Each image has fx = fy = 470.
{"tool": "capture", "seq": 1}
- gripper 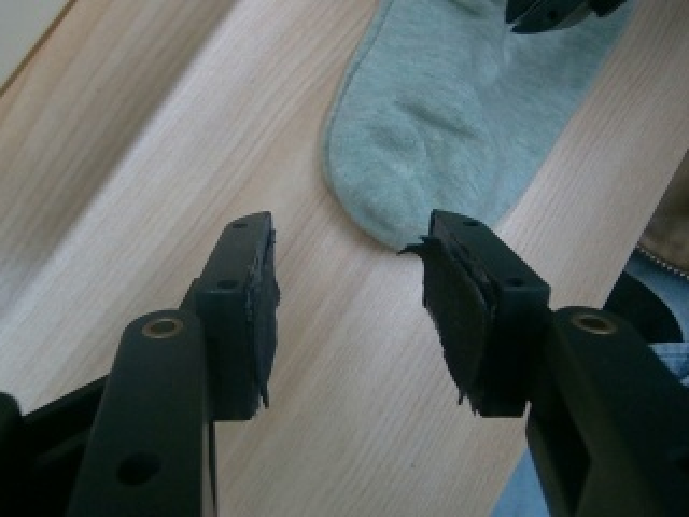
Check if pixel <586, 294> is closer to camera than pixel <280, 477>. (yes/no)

no

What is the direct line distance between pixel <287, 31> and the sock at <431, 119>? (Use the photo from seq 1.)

around 0.060 m

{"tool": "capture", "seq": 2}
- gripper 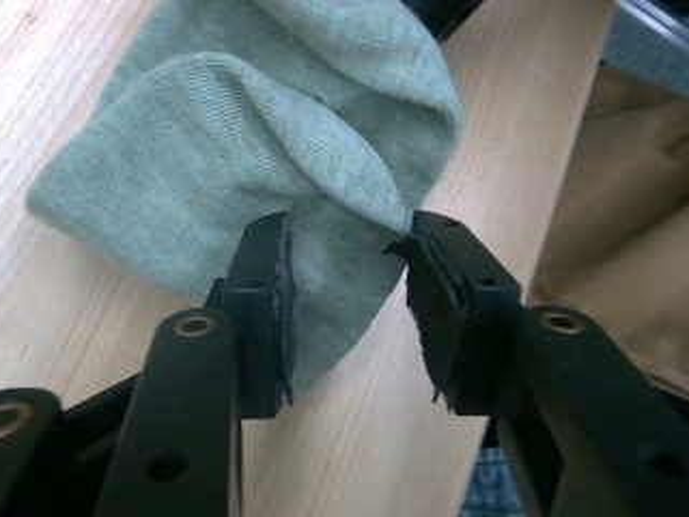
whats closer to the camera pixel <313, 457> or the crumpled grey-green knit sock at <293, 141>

the crumpled grey-green knit sock at <293, 141>

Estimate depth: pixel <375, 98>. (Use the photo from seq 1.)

around 0.159 m

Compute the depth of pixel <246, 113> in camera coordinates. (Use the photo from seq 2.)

around 0.090 m

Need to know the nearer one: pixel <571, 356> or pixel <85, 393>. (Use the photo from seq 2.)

pixel <571, 356>

